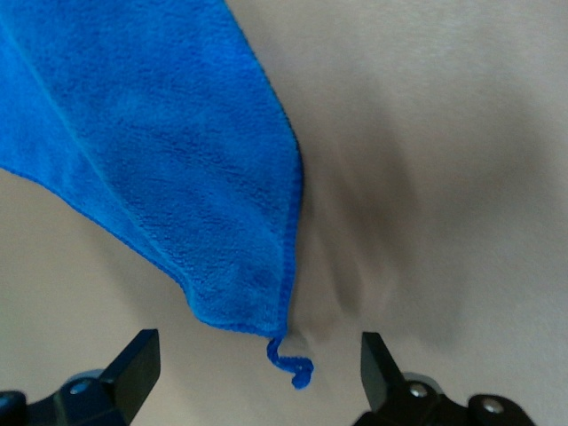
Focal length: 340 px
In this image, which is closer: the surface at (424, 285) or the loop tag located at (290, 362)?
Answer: The surface at (424, 285).
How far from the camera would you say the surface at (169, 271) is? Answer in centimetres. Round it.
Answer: Around 18 centimetres.
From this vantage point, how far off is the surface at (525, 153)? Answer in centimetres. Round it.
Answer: Around 12 centimetres.
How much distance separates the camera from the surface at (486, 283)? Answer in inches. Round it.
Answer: Around 5 inches.
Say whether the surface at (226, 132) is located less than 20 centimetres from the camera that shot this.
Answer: Yes.
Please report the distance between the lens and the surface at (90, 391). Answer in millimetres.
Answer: Around 104 millimetres.
